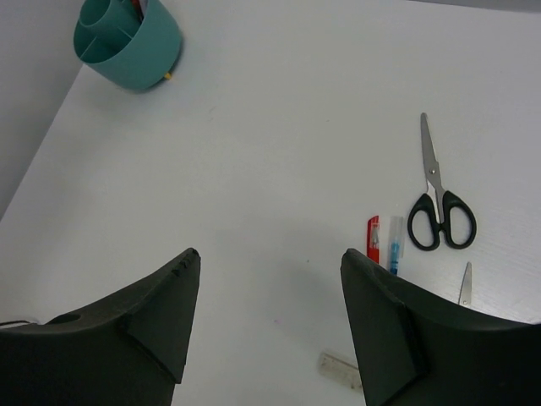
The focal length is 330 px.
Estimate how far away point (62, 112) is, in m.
0.633
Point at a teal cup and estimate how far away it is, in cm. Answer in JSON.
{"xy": [133, 52], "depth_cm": 46.7}
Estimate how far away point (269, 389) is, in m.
0.369
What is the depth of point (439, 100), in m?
0.374
